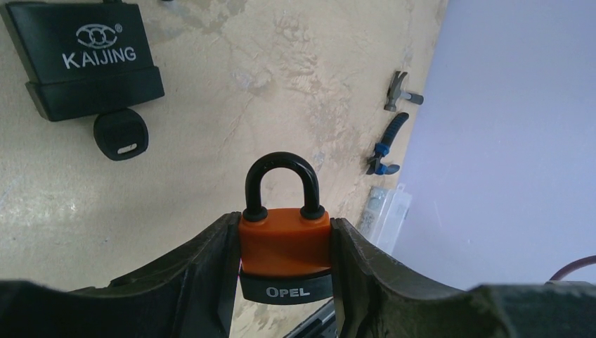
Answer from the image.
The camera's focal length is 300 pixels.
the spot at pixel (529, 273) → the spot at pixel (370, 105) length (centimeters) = 47
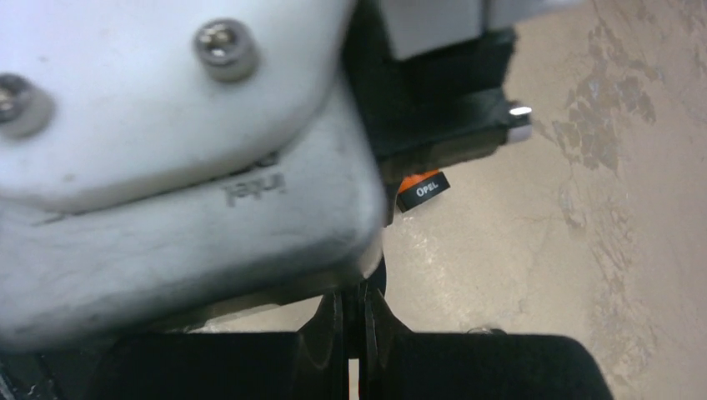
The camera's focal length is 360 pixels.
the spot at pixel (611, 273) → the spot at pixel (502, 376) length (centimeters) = 42
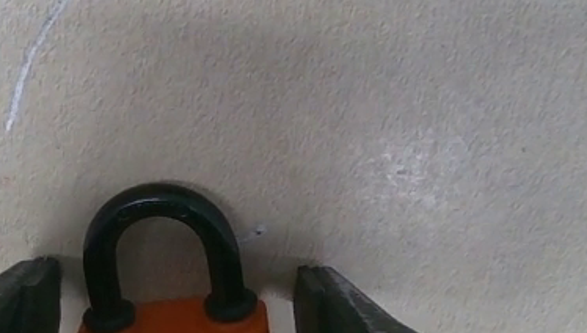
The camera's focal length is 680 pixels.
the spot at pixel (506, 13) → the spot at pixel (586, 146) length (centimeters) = 3
